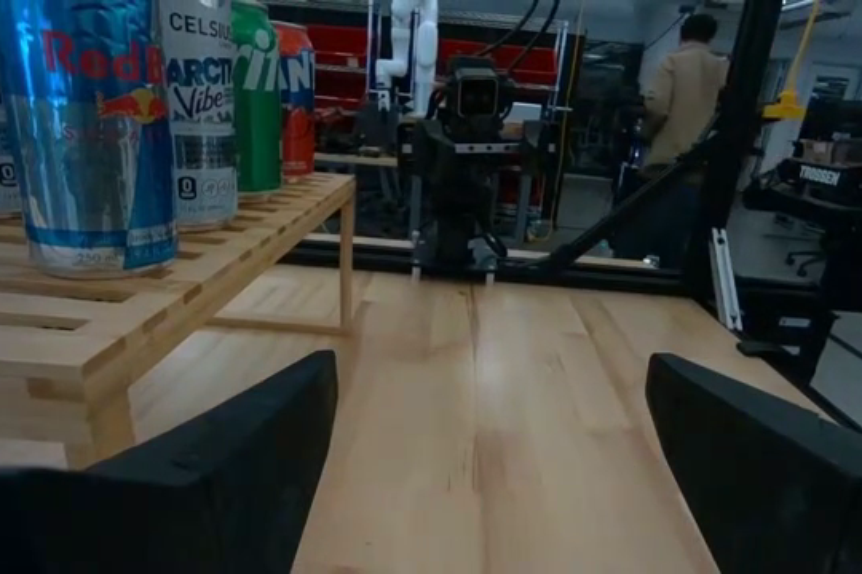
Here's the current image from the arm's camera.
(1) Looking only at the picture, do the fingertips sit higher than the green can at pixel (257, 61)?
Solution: No
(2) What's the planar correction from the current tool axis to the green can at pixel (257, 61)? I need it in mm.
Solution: Left 137 millimeters; up 82 millimeters
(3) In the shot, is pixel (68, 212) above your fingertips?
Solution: Yes
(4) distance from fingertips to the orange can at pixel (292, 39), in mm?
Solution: About 385 millimeters
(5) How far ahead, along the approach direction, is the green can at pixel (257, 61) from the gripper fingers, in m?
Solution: About 0.255 meters
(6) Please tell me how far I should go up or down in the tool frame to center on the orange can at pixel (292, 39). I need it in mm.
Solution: Up 104 millimeters
